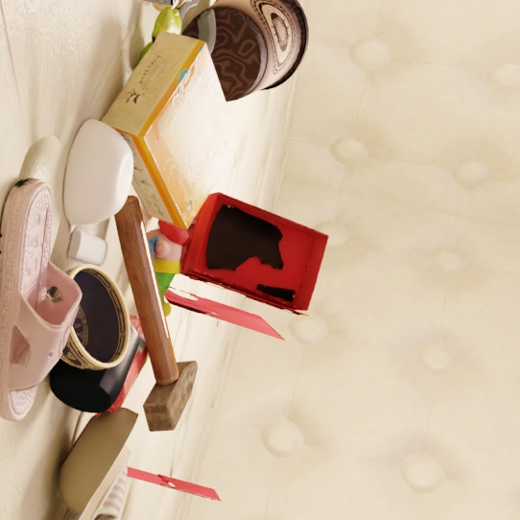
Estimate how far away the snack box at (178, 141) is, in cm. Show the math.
Edge pixels: (163, 33), (188, 227)
Real size ≈ 23.7 cm
Size in pixels = √((188 - 163)² + (227 - 33)²) = 196 px
Focal length ≈ 880 px
Depth = focal length × real size / size in pixels = 880 × 23.7 / 196 = 106.4 cm
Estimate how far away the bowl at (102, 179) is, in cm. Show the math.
Edge pixels: (98, 120), (86, 225)
Real size ≈ 11.5 cm
Size in pixels = √((98 - 86)² + (225 - 120)²) = 106 px
Depth = focal length × real size / size in pixels = 880 × 11.5 / 106 = 95.5 cm
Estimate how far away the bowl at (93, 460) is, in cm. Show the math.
Edge pixels: (129, 409), (71, 510)
Real size ≈ 15.2 cm
Size in pixels = √((129 - 71)² + (510 - 409)²) = 116 px
Depth = focal length × real size / size in pixels = 880 × 15.2 / 116 = 115.3 cm
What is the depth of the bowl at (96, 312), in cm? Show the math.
Edge pixels: (95, 267), (95, 370)
Real size ≈ 11.0 cm
Size in pixels = 370 - 267 = 103 px
Depth = focal length × real size / size in pixels = 880 × 11.0 / 103 = 94.0 cm
